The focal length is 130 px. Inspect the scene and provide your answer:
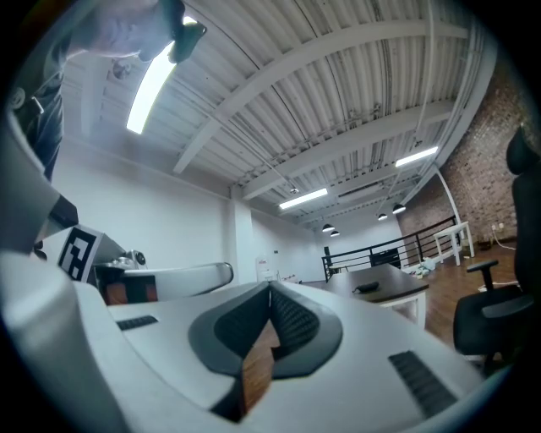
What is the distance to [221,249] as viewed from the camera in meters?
2.578

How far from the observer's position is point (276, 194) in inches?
157.07

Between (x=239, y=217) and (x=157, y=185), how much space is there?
179.3 centimetres

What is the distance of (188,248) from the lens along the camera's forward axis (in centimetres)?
202.6

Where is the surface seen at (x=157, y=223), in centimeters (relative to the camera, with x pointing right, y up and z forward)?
(-182.9, -12.3, 168.6)

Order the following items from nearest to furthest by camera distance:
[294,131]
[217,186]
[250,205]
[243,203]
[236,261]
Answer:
[294,131] → [236,261] → [217,186] → [243,203] → [250,205]

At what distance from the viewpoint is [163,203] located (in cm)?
182.8

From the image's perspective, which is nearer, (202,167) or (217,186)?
(202,167)

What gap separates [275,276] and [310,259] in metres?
2.684

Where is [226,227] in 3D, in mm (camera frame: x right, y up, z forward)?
(-1001, -272, 2864)

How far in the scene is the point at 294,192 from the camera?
2.831 m

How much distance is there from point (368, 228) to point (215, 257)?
642.3cm

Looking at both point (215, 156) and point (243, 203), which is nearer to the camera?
point (215, 156)

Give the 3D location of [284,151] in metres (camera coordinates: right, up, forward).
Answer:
(0.278, 1.271, 2.364)

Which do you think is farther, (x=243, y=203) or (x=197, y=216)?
(x=243, y=203)

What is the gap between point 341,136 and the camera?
1994 millimetres

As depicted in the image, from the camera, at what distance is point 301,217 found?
5.816 m

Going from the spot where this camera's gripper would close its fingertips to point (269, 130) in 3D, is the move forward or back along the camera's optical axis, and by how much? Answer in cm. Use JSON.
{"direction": "forward", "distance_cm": 179.1}

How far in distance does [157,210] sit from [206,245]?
1.109 m

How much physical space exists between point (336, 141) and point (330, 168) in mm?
1038

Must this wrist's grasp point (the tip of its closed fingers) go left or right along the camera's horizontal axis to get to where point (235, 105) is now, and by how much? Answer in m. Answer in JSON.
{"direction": "left", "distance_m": 0.393}

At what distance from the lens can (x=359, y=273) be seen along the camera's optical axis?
1.499 meters

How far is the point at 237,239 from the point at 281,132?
7.423 ft

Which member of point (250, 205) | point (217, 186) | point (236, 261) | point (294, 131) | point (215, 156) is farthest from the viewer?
point (250, 205)

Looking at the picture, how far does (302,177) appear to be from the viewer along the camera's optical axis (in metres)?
3.241

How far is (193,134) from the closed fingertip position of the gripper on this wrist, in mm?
2345

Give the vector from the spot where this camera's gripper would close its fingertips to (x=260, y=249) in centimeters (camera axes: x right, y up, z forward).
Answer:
(-26.5, -91.1, 346.9)
